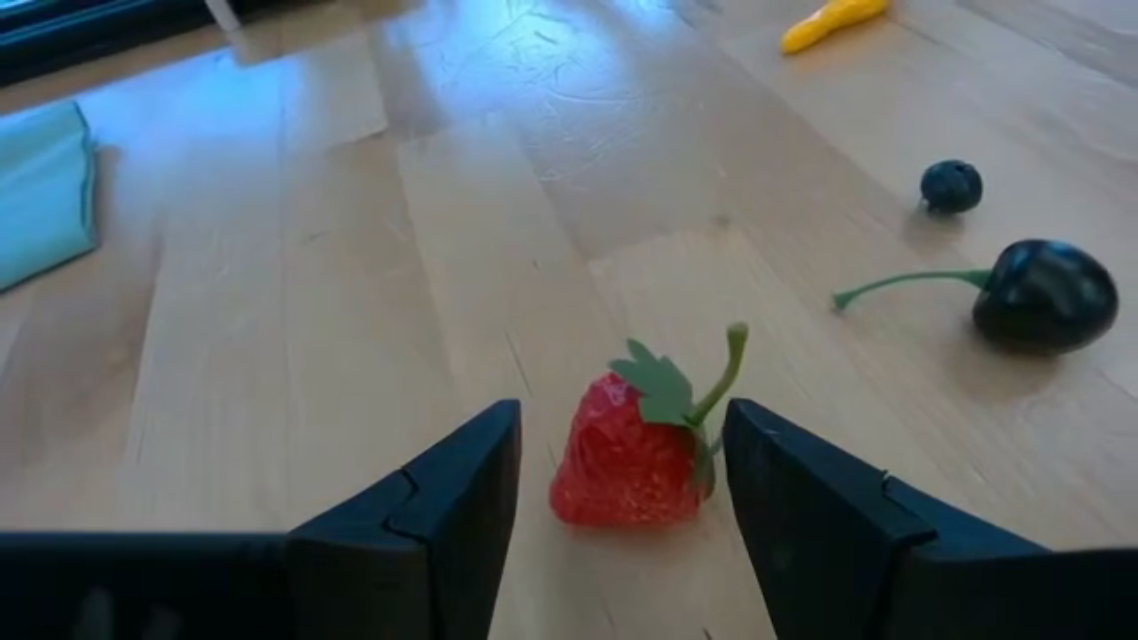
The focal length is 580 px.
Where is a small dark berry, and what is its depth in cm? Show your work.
Location: (950, 180)
Edges: (952, 160), (952, 214)
Size in pixels = 214 − 160 = 54 px
Actual size ≈ 1.5 cm
Distance = focal length × actual size ÷ size in pixels = 580 × 1.5 ÷ 54 = 16.1 cm
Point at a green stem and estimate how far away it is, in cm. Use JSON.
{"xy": [973, 276], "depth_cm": 14.7}
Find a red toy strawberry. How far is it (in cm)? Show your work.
Location: (633, 479)
Edges: (579, 407), (704, 434)
Size in pixels = √((704 − 579)² + (434 − 407)²) = 128 px
Actual size ≈ 2.6 cm
Distance = focal length × actual size ÷ size in pixels = 580 × 2.6 ÷ 128 = 11.8 cm
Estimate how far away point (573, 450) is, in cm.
11.9
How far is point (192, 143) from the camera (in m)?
0.27
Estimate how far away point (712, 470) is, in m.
0.12
